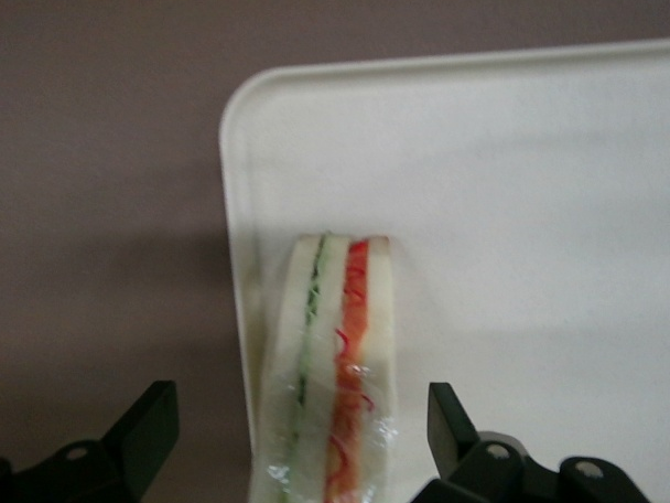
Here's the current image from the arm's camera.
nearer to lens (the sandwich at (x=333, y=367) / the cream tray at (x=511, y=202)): The sandwich
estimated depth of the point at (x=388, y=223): 224 millimeters
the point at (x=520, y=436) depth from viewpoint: 238 millimeters
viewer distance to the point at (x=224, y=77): 218 millimeters
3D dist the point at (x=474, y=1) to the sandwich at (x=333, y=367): 186 millimeters
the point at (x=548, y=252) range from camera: 223 millimeters
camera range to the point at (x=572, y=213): 219 millimeters
